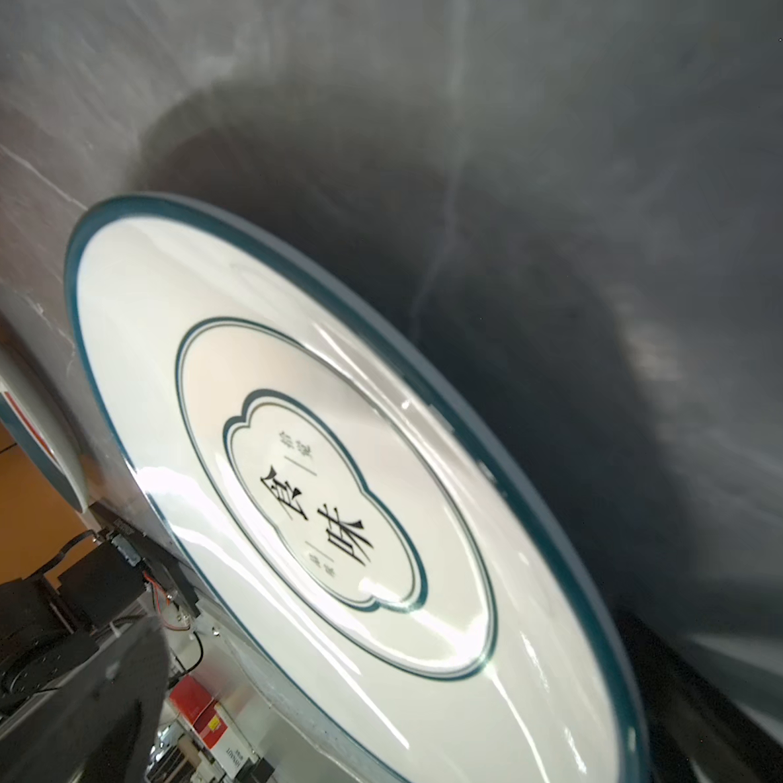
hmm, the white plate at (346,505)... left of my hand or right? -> left
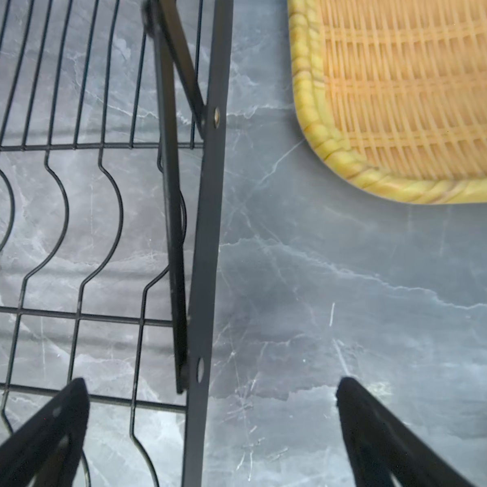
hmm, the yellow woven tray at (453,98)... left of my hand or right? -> right
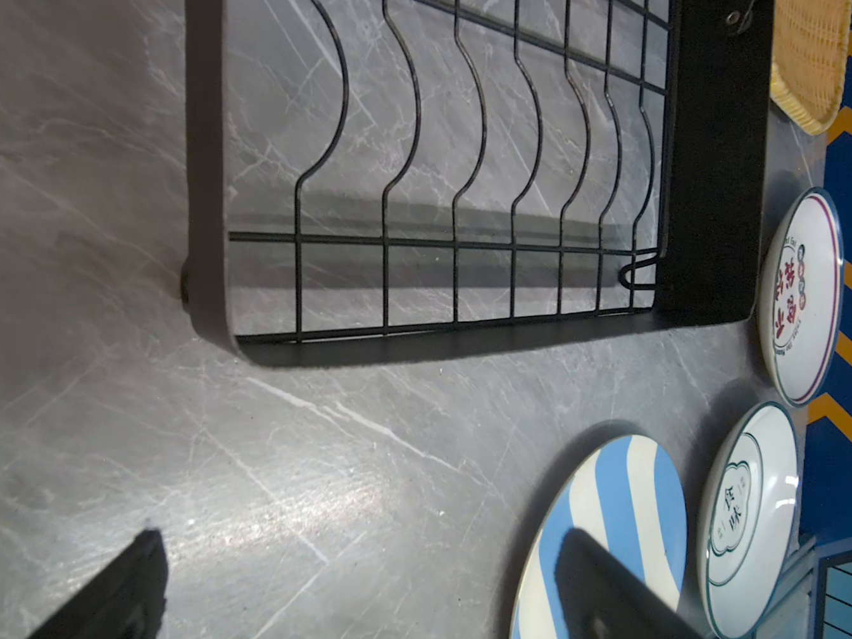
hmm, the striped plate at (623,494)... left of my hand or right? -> right
